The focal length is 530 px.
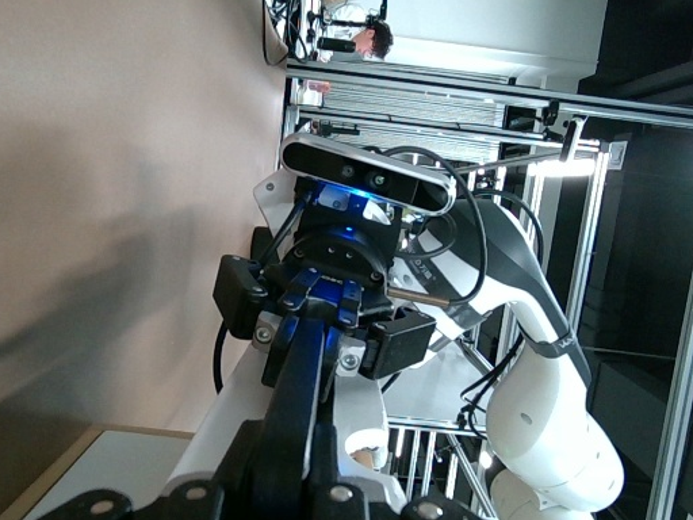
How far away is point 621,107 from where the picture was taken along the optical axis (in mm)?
1302

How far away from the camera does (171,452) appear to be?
0.349 metres

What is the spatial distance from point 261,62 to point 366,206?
2.446ft

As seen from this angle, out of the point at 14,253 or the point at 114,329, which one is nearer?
the point at 14,253

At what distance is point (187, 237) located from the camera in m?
0.590

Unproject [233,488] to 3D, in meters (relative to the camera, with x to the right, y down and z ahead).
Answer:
(-0.027, 0.054, 0.123)

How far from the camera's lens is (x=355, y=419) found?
0.230 m

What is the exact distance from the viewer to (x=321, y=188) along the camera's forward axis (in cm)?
32.6

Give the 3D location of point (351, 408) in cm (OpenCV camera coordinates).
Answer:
(0.2, 6.6, 23.7)

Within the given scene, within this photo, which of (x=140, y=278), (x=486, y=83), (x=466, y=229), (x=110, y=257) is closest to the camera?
(x=110, y=257)

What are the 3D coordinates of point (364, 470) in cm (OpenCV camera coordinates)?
(0.6, 7.5, 18.7)

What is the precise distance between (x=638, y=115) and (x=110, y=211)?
1329 millimetres

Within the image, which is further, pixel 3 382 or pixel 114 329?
pixel 114 329

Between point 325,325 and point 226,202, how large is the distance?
59.2cm

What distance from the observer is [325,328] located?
241mm

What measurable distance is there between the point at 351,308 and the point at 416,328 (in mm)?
47

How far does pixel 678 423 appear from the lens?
1466 mm

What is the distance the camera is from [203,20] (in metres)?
0.550

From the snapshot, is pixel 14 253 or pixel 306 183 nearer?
pixel 14 253

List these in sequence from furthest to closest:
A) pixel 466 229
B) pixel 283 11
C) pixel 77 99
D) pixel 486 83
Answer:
pixel 486 83 → pixel 283 11 → pixel 466 229 → pixel 77 99

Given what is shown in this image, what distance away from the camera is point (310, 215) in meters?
0.325

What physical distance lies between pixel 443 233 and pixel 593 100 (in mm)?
1001

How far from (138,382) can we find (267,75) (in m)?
0.779
